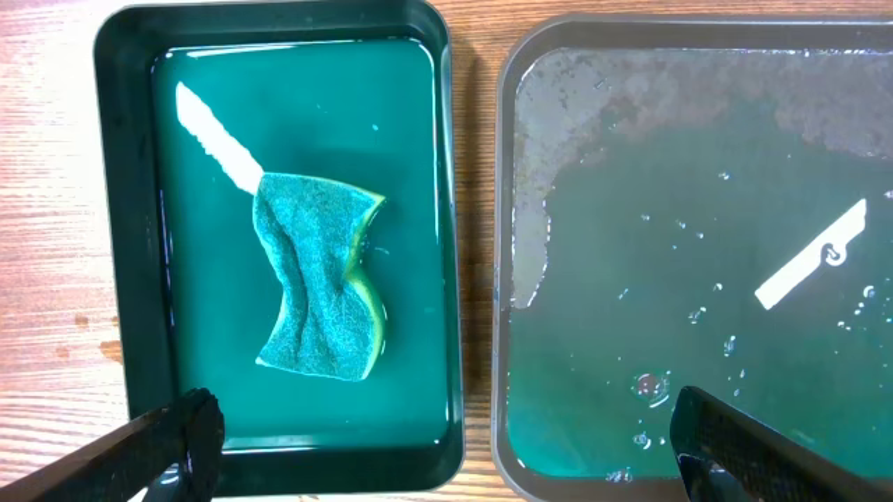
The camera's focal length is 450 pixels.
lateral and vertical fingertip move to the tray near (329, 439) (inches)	3 to the left, then 6 down
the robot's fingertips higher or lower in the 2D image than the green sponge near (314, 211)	lower
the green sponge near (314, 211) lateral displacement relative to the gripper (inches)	3 to the left
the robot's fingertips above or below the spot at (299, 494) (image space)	above
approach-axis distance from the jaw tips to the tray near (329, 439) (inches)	5
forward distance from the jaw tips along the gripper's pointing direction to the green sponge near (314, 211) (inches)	6
